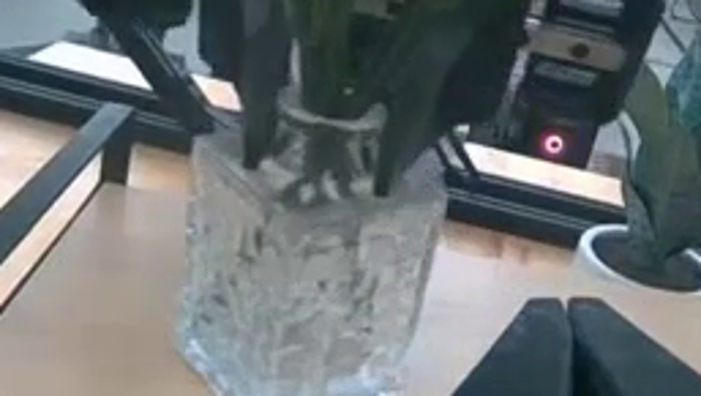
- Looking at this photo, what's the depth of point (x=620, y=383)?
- About 0.080 metres.
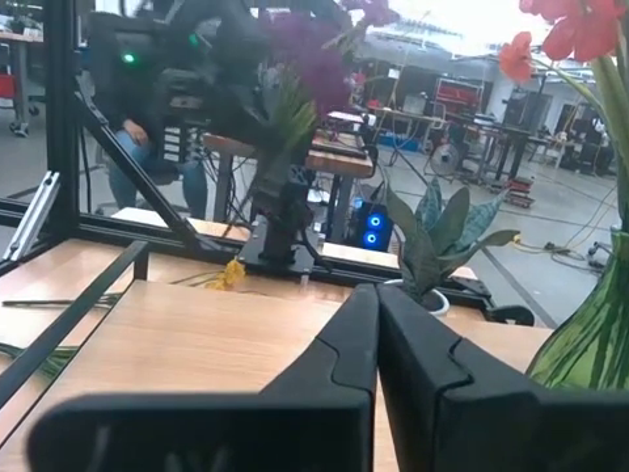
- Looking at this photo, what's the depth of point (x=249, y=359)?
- About 0.281 metres.
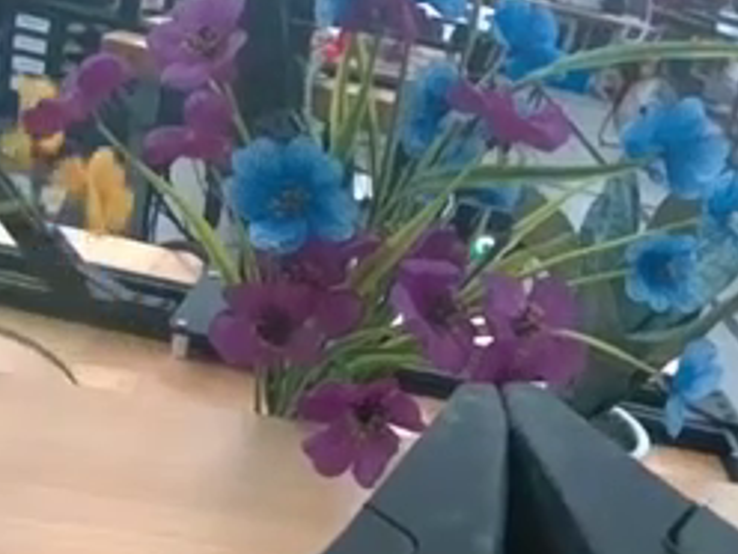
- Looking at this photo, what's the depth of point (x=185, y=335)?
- About 0.710 metres.
